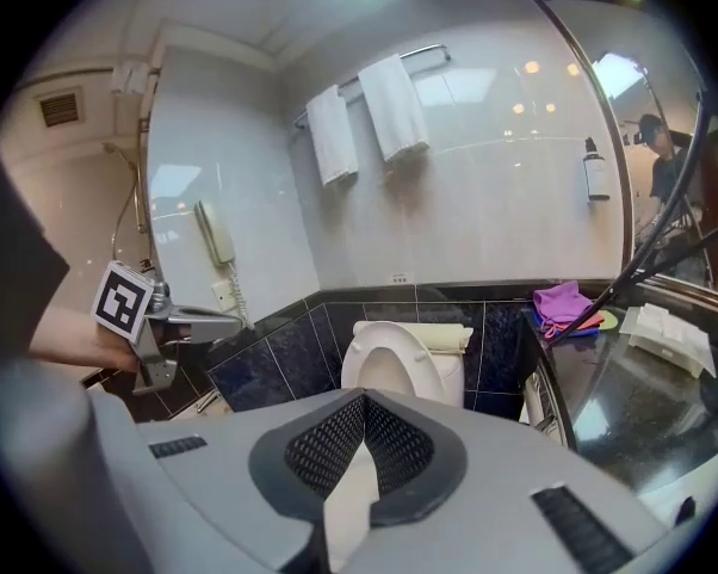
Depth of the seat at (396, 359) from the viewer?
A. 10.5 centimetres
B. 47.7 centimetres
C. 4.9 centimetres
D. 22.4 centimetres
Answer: B
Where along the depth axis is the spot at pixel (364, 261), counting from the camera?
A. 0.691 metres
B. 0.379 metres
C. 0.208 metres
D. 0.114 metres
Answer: A
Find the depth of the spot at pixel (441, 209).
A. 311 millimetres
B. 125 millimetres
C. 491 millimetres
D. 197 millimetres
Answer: C
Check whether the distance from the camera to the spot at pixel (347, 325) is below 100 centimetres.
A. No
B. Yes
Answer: B
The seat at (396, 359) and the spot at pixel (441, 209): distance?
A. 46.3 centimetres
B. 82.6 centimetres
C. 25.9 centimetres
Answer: A
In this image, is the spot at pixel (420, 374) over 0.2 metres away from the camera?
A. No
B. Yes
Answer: B
